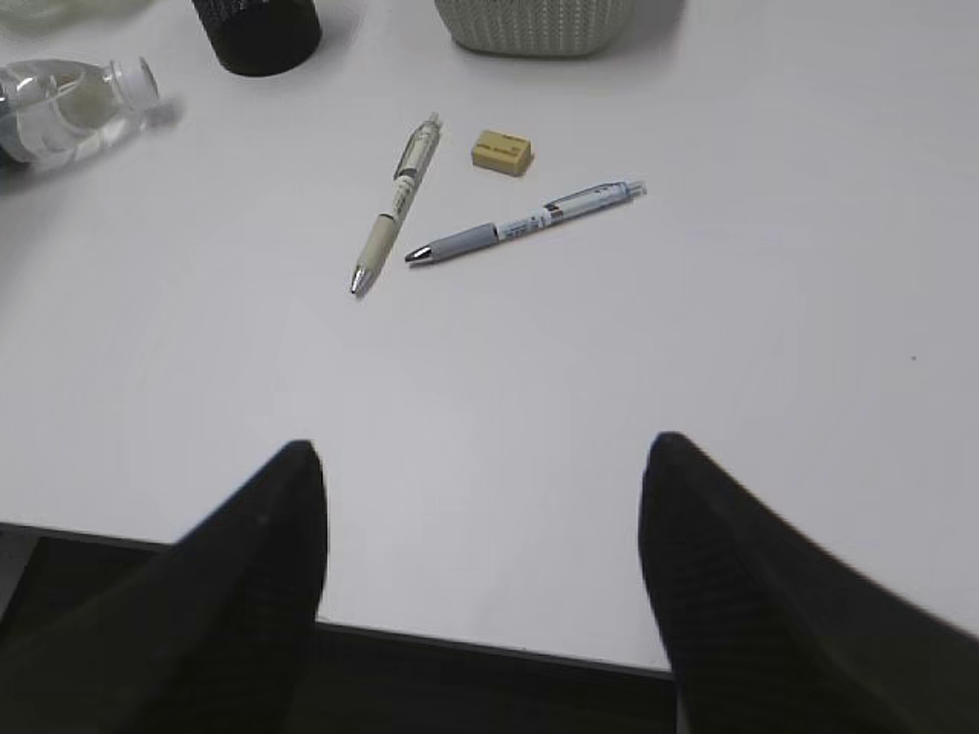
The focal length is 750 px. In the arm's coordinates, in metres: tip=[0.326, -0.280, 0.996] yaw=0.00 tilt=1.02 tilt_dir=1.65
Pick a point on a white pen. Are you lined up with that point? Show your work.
White pen: at (422, 141)
Where the gripper would land if lowered vertically: (547, 696)
Error right in the picture ≈ -0.058 m
Error up in the picture ≈ 0.313 m
Picture right, in the arm's axes = (cos(yaw), sin(yaw)) = (cos(0.00), sin(0.00)) = (1.000, 0.000)
Picture up, in the arm's axes = (-sin(yaw), cos(yaw)) = (0.000, 1.000)
Move = error right × picture right + error up × picture up = -0.058 × (1.000, 0.000) + 0.313 × (0.000, 1.000) = (-0.058, 0.313) m
Target = tip + move = (0.326, -0.280) + (-0.058, 0.313) = (0.268, 0.033) m
Length of the move = √((-0.058)² + 0.313²) = 0.318 m
Lined up (within 0.02 m)? 0.318 ≥ 0.02, so no
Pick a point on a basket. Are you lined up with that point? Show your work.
Basket: at (494, 26)
Where the gripper would land if lowered vertically: (547, 696)
Error right in the picture ≈ -0.009 m
Error up in the picture ≈ 0.394 m
Picture right, in the arm's axes = (cos(yaw), sin(yaw)) = (cos(0.00), sin(0.00)) = (1.000, 0.000)
Picture up, in the arm's axes = (-sin(yaw), cos(yaw)) = (0.000, 1.000)
Move = error right × picture right + error up × picture up = -0.009 × (1.000, 0.000) + 0.394 × (0.000, 1.000) = (-0.009, 0.394) m
Target = tip + move = (0.326, -0.280) + (-0.009, 0.394) = (0.317, 0.114) m
Length of the move = √((-0.009)² + 0.394²) = 0.394 m
Lined up (within 0.02 m)? 0.394 ≥ 0.02, so no
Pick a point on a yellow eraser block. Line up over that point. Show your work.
Yellow eraser block: at (497, 152)
Where the gripper would land if lowered vertically: (547, 696)
Error right in the picture ≈ -0.011 m
Error up in the picture ≈ 0.295 m
Picture right, in the arm's axes = (cos(yaw), sin(yaw)) = (cos(0.00), sin(0.00)) = (1.000, 0.000)
Picture up, in the arm's axes = (-sin(yaw), cos(yaw)) = (0.000, 1.000)
Move = error right × picture right + error up × picture up = -0.011 × (1.000, 0.000) + 0.295 × (0.000, 1.000) = (-0.011, 0.295) m
Target = tip + move = (0.326, -0.280) + (-0.011, 0.295) = (0.315, 0.015) m
Length of the move = √((-0.011)² + 0.295²) = 0.295 m
Lined up to begin with (within 0.02 m)? 0.295 ≥ 0.02, so no
